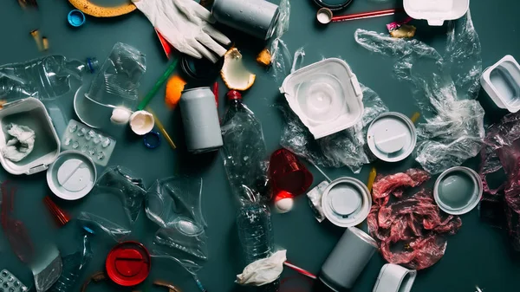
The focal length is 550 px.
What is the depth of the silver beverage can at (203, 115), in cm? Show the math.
Endpoints: (194, 87), (205, 151)
Actual size ≈ 22.8 cm
Apparent size = √((205 - 194)² + (151 - 87)²) = 65 px
Distance from the camera = focal length × actual size / apparent size = 550 × 22.8 / 65 = 192.9 cm
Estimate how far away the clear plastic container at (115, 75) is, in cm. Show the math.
Endpoints: (135, 48), (106, 107)
Actual size ≈ 25.1 cm
Apparent size = √((135 - 106)² + (107 - 48)²) = 66 px
Distance from the camera = focal length × actual size / apparent size = 550 × 25.1 / 66 = 209.2 cm
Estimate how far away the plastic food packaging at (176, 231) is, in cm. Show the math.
Endpoints: (183, 177), (193, 274)
Actual size ≈ 37.4 cm
Apparent size = √((193 - 183)² + (274 - 177)²) = 98 px
Distance from the camera = focal length × actual size / apparent size = 550 × 37.4 / 98 = 209.9 cm
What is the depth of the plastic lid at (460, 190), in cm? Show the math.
Endpoints: (432, 190), (482, 190)
Actual size ≈ 19.2 cm
Apparent size = 482 - 432 = 50 px
Distance from the camera = focal length × actual size / apparent size = 550 × 19.2 / 50 = 211.2 cm
